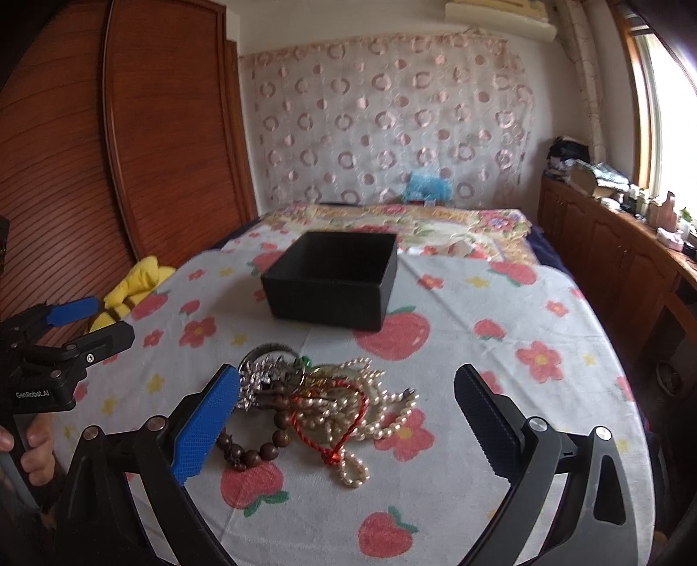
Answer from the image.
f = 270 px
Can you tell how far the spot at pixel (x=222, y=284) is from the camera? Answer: 38.4 cm
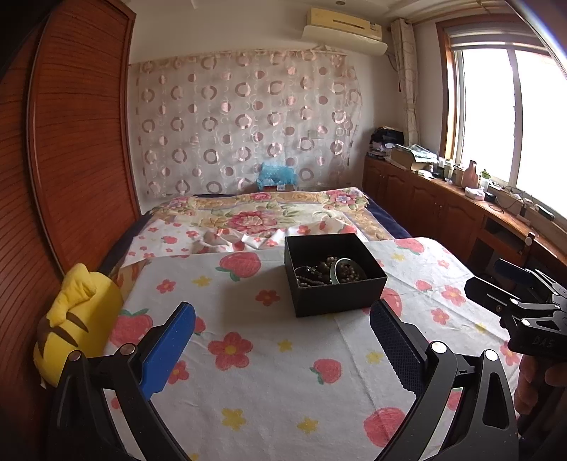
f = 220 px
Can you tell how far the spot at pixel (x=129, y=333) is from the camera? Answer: 23.6 cm
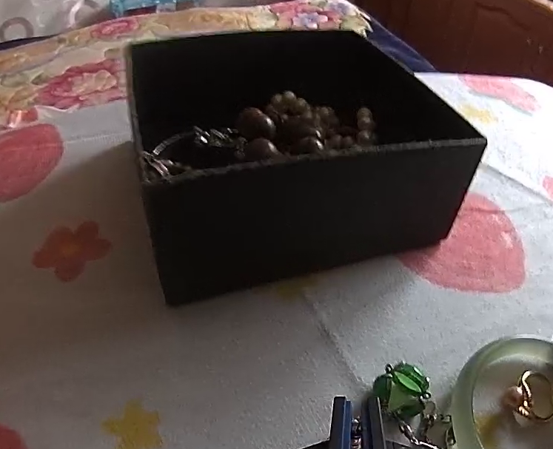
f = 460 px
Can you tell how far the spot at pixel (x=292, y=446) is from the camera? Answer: 12.7 cm
